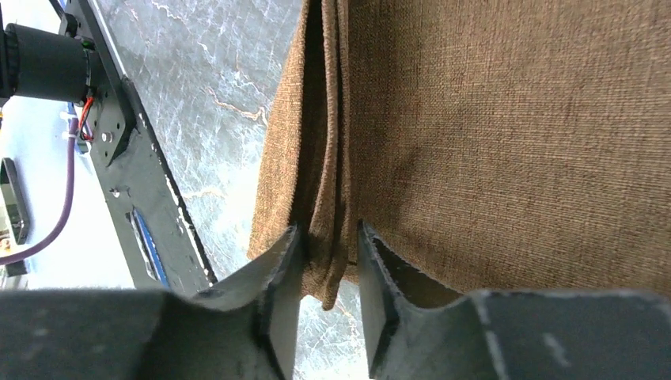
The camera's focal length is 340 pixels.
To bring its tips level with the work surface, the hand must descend 2.4 cm.
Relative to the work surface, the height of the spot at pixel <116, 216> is 0.0 cm.
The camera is 14.1 cm above the work surface.
